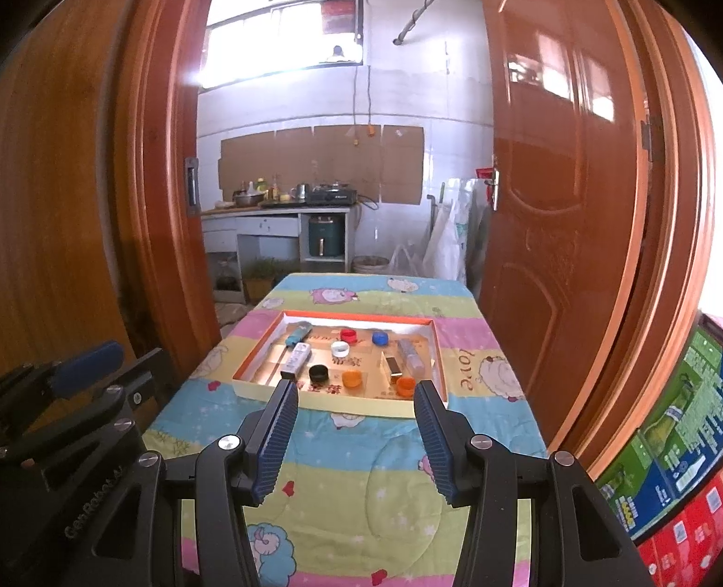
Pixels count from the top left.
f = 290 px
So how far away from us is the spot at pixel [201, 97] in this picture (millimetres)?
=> 1974 mm, roughly.
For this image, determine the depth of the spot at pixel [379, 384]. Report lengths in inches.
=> Roughly 16.0 in from the viewpoint.
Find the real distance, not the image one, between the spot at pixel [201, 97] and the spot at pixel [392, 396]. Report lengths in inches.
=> My estimate is 120.2 in.
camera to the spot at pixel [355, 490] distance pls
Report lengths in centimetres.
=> The depth is 24.7 cm.
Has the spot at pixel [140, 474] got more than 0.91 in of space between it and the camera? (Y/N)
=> Y
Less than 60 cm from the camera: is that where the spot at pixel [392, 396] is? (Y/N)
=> Y
